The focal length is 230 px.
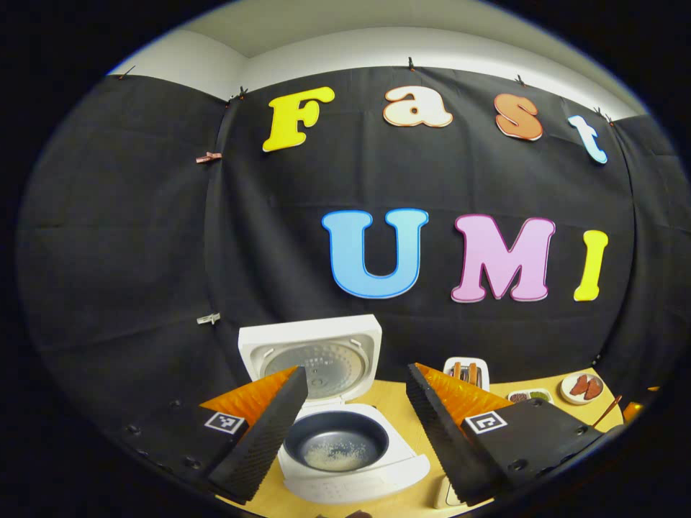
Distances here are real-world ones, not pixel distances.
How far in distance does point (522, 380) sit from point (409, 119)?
1.147 meters

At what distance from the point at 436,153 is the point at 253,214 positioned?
0.676 meters

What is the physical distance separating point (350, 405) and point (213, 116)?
1.352 meters

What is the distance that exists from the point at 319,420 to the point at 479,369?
0.425 meters

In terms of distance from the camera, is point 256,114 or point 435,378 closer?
point 435,378

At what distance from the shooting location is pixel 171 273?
2.181 ft

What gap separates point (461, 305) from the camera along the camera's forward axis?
644 mm

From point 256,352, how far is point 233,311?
60.4cm

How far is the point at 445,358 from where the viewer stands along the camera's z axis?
2.161ft

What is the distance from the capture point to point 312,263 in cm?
79.2

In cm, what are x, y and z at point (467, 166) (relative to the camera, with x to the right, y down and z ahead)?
(38.6, -34.0, 60.8)

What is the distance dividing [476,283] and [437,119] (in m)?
0.635

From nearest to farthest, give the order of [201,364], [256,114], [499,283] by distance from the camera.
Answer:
1. [499,283]
2. [201,364]
3. [256,114]

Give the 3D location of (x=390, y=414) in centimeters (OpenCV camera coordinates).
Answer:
(12.6, 51.0, 51.5)

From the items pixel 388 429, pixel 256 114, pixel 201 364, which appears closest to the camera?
pixel 388 429

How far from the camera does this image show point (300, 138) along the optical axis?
73.5cm

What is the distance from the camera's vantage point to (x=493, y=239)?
23.70 inches

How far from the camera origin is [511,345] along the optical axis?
1.878ft

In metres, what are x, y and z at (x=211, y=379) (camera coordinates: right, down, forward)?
(-0.563, 0.560, 0.710)

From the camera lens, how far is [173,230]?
67.4 cm

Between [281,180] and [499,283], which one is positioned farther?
[281,180]

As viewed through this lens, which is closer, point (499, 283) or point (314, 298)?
point (499, 283)

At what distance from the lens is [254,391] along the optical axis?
100 millimetres
